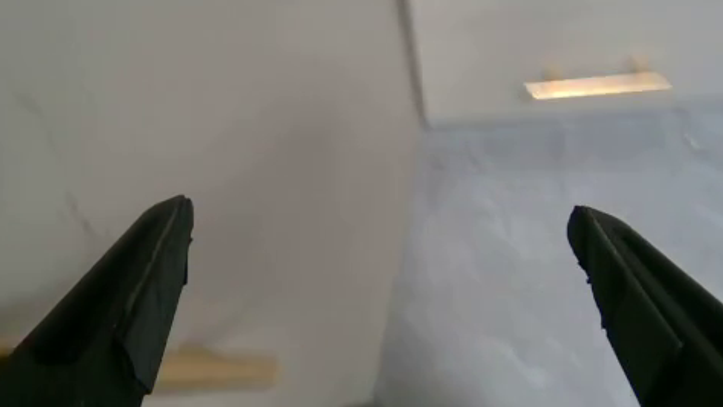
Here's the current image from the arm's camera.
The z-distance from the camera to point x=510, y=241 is 30 in.
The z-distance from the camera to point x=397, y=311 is 30 in.
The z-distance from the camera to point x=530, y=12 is 18 in.
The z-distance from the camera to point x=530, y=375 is 27 in.
